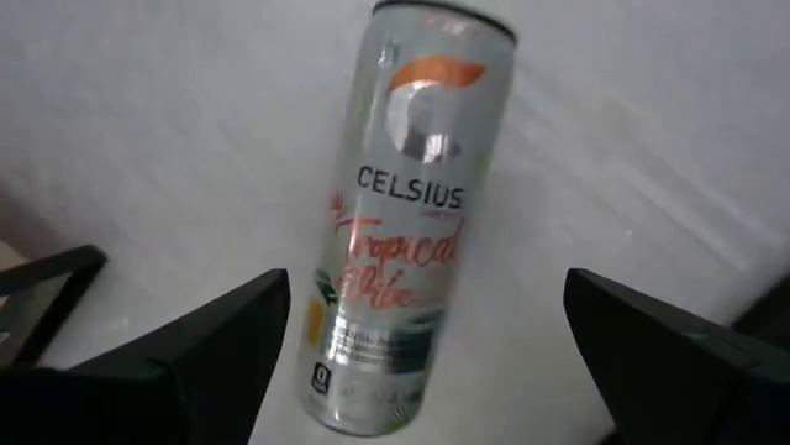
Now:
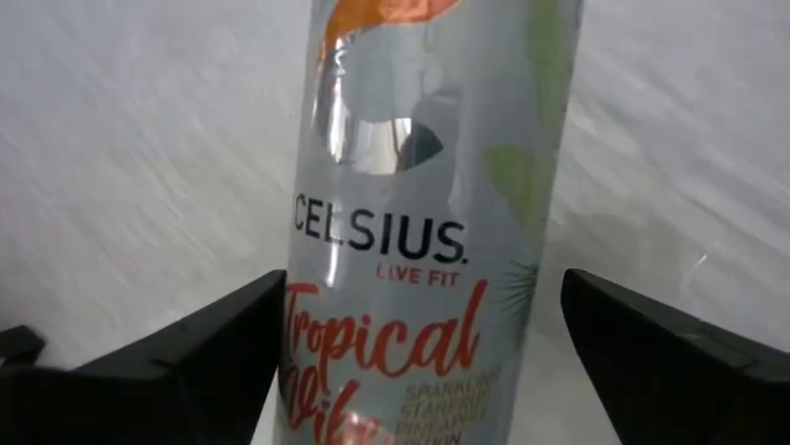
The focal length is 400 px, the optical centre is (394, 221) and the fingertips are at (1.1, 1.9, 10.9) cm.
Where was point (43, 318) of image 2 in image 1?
[104, 241]
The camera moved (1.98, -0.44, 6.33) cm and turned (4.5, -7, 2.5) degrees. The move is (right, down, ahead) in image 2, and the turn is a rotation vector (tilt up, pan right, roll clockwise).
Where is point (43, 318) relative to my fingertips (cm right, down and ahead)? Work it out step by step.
In image 1: (104, 241)
Lens distortion: small
Corrected for the turn = (104, 241) rotated by (-4.5, 7, -2.5) degrees = (173, 281)
Parallax in x = 173 - 43 = 130 px
Pixels from centre = 173 - 394 = -221 px
Depth = (focal length * move right - pixels from centre * move ahead) / parallax = (400 * 1.98 - (-221) * 6.33) / 130 = (792 - (-1398.93)) / 130 = 2190.93 / 130 = 16.9 cm
Right of the camera ~ -15.0 cm
Down from the camera ~ 4.1 cm
From the fingertips = (right, down, depth) - fingertips = (-15.0, 4.1, 16.9) - (1.1, 1.9, 10.9) = (-16.1, 2.2, 6.0) cm
Would closing now pinch that exact spot? no
